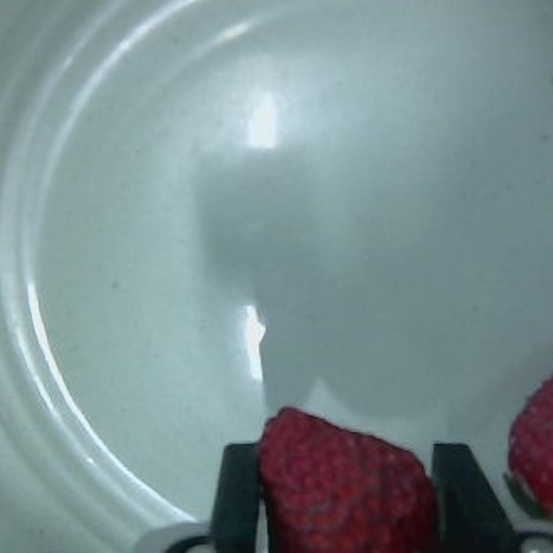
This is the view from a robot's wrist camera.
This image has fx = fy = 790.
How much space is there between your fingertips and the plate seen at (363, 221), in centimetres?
About 5.5 centimetres from the plate seen at (363, 221).
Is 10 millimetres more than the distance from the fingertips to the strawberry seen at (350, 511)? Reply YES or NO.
NO
